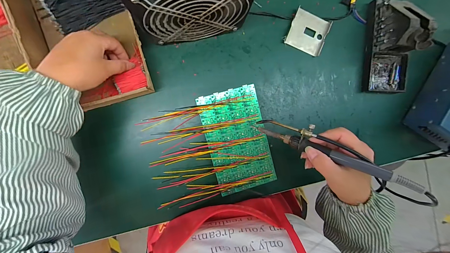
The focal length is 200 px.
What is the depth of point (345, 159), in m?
0.256
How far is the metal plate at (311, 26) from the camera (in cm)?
35.6
